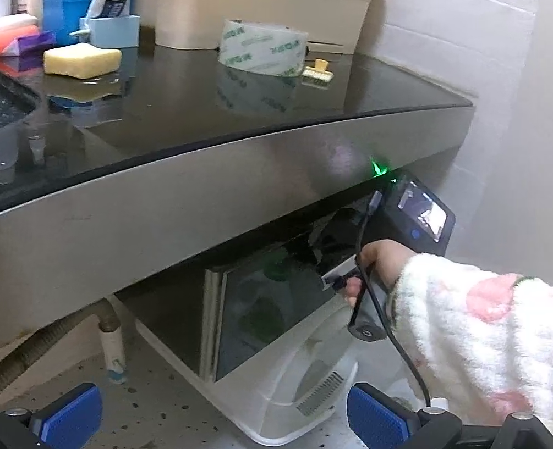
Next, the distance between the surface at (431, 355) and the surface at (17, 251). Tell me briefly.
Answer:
About 11.4in, straight-line.
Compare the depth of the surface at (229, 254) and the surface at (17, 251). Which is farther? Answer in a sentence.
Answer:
That would be the surface at (229, 254).
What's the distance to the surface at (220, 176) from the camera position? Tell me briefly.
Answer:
Looks like 8.6in.
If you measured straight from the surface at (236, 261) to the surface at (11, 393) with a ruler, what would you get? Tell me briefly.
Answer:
Around 28.8in, point to point.
